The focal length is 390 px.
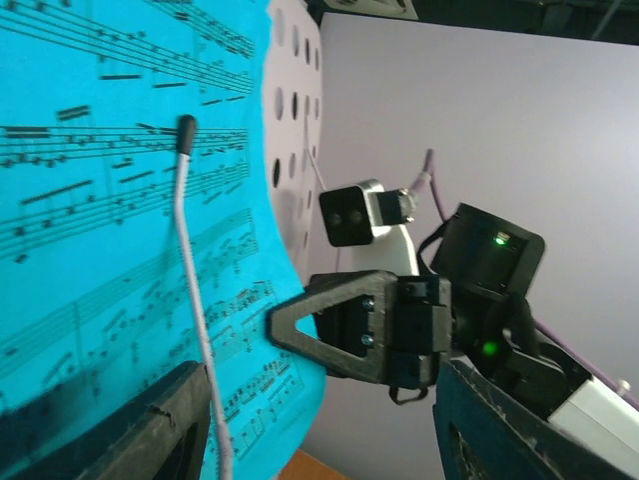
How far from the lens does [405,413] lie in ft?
2.685

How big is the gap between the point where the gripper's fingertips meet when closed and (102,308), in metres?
0.066

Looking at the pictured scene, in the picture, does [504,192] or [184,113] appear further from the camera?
[504,192]

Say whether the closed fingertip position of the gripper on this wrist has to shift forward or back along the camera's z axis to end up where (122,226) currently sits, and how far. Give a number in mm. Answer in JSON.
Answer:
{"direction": "forward", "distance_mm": 19}

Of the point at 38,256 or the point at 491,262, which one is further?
the point at 491,262

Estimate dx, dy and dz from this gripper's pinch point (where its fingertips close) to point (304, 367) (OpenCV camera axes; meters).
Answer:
(-0.008, 0.035, 0.121)

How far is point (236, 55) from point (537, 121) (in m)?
0.646

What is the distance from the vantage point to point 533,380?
282mm

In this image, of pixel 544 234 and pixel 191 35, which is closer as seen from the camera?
pixel 191 35

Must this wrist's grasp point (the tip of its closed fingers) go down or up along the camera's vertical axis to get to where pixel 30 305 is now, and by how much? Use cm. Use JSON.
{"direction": "up", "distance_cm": 2.0}

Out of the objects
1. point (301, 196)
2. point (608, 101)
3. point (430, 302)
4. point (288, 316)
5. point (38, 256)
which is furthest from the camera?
point (608, 101)

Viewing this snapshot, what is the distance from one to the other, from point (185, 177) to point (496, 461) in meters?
0.126

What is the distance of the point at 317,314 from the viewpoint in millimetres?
251

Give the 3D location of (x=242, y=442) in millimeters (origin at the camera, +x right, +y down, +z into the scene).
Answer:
(-33, 90, 173)

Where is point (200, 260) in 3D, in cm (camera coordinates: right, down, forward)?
(-4.8, 0.8, 16.1)

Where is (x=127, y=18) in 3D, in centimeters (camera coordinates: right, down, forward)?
(-5.2, -6.1, 10.5)

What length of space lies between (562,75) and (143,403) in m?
0.768

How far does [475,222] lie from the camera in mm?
283

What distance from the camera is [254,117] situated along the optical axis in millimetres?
192

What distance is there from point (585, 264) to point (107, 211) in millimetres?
743

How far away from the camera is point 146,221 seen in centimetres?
12.5

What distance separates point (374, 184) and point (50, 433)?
0.700 feet

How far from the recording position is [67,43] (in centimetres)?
8.9

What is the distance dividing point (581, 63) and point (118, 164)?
74.7 centimetres

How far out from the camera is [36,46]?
0.271 ft

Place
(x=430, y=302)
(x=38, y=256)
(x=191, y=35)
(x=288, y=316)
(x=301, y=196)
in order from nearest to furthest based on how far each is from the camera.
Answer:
(x=38, y=256), (x=191, y=35), (x=288, y=316), (x=430, y=302), (x=301, y=196)

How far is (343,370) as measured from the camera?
8.53 inches
